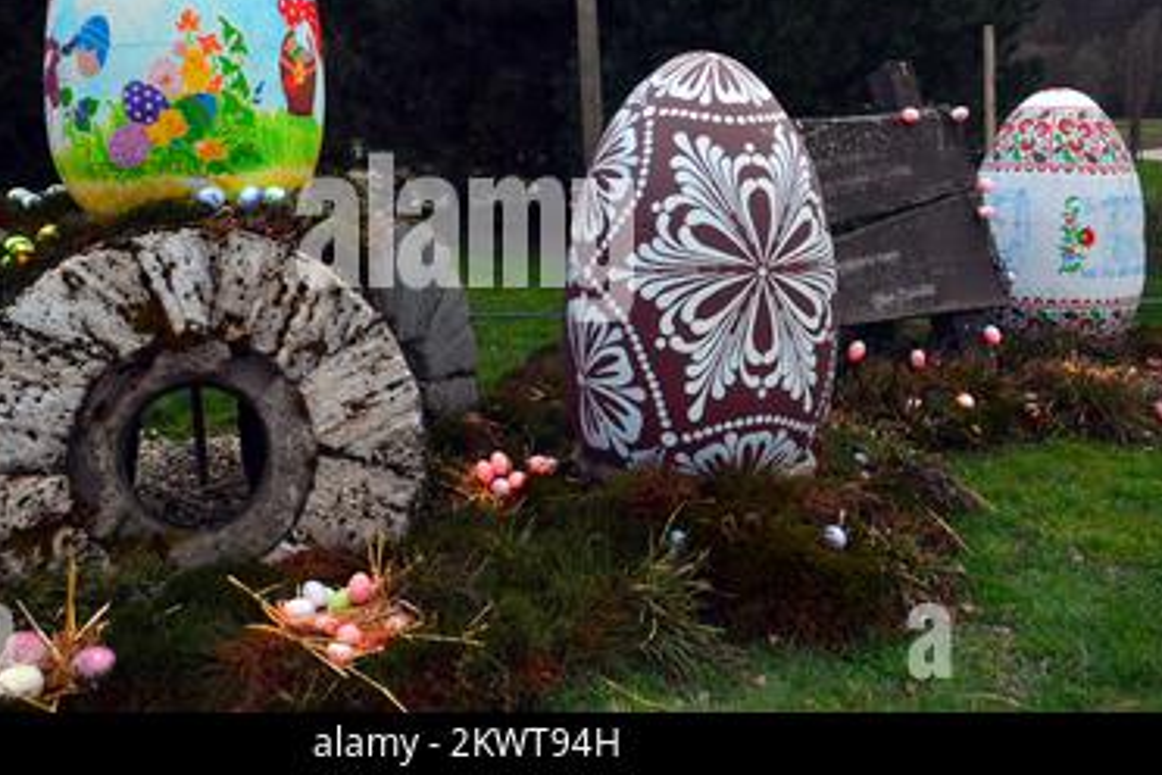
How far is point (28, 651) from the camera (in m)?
3.09
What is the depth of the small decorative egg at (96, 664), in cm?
303.5
